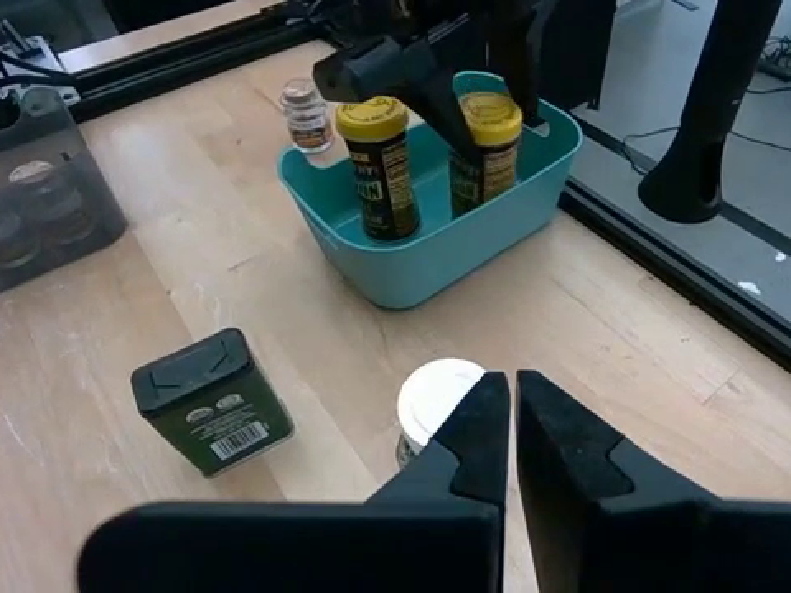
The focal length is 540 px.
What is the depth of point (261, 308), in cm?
39.7
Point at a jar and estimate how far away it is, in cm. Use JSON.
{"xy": [302, 101], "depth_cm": 48.3}
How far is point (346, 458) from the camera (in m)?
0.321
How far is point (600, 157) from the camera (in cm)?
191.1
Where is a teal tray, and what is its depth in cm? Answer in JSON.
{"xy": [401, 270], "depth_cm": 34.4}
